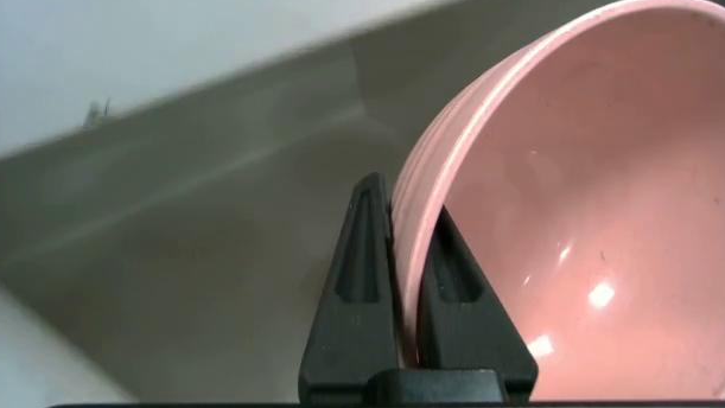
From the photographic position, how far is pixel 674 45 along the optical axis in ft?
0.360

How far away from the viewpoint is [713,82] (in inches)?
4.79

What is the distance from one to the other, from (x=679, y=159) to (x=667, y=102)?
0.028m

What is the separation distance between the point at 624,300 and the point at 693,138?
2.76 inches

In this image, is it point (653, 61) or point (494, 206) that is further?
point (494, 206)

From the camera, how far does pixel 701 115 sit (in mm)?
132

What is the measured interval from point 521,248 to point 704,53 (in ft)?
0.283

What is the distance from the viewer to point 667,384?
14.9cm

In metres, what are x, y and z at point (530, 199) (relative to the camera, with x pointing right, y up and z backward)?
(0.069, 0.002, -0.157)

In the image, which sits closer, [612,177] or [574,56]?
[574,56]

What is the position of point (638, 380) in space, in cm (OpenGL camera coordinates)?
(11.2, -7.1, -15.3)

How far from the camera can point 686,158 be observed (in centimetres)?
14.4

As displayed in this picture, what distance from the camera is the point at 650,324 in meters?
0.158

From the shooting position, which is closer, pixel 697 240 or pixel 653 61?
pixel 653 61

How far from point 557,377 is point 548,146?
0.096 m

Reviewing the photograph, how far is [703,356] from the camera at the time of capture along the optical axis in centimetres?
14.8

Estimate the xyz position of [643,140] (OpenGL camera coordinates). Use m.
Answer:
(0.106, 0.024, -0.144)

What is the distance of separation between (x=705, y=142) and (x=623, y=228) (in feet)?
0.139

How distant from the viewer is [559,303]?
6.56 inches

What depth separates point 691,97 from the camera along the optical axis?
12.8 cm
